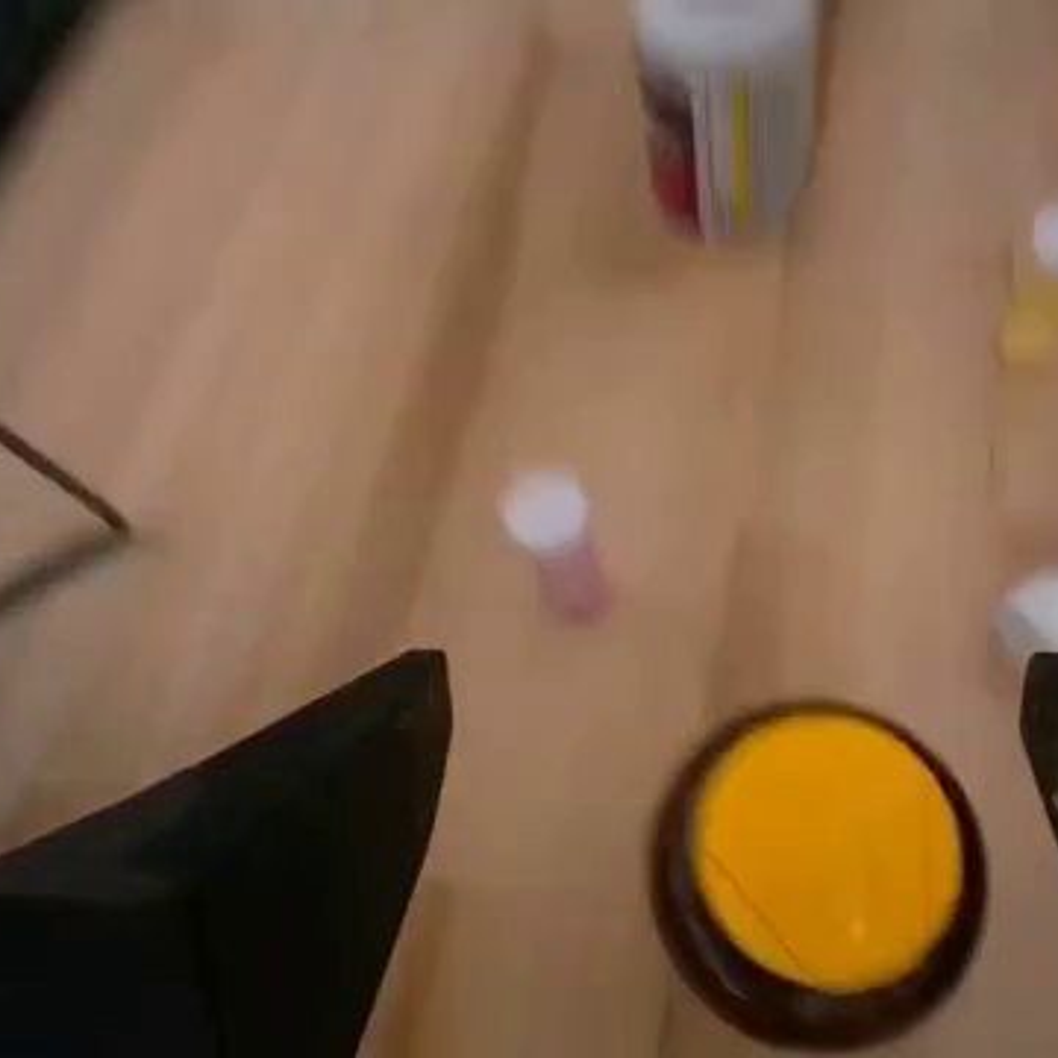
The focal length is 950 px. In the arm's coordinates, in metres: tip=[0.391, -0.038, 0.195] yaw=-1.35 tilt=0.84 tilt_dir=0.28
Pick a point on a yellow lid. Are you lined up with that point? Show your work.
Yellow lid: at (824, 847)
Going straight down, the gripper lands at: (748, 828)
Gap right in the image: about 0.013 m
Gap up in the image: about -0.004 m
Image right, in the arm's axes = (cos(yaw), sin(yaw)) = (cos(-1.35), sin(-1.35)) = (0.219, -0.976)
Image up, in the arm's axes = (-sin(yaw), cos(yaw)) = (0.976, 0.219)
Move = gap right * image right + gap up * image up = 0.013 * (0.219, -0.976) + (-0.004) * (0.976, 0.219) = (-0.001, -0.014) m
New position = tip + move = (0.391, -0.038) + (-0.001, -0.014) = (0.390, -0.052) m
Distance to move = sqrt((-0.001)^2 + (-0.014)^2) = 0.014 m
Lined up (within 0.02 m)? 0.014 < 0.02, so yes
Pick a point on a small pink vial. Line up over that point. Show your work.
Small pink vial: at (545, 504)
Going straight down, the gripper lands at: (748, 828)
Gap right in the image: about -0.055 m
Gap up in the image: about 0.110 m
Image right, in the arm's axes = (cos(yaw), sin(yaw)) = (cos(-1.35), sin(-1.35)) = (0.219, -0.976)
Image up, in the arm's axes = (-sin(yaw), cos(yaw)) = (0.976, 0.219)
Move = gap right * image right + gap up * image up = -0.055 * (0.219, -0.976) + 0.110 * (0.976, 0.219) = (0.095, 0.078) m
New position = tip + move = (0.391, -0.038) + (0.095, 0.078) = (0.486, 0.040) m
Distance to move = sqrt(0.095^2 + 0.078^2) = 0.123 m
Lined up already (within 0.02 m)? 0.123 >= 0.02, so no
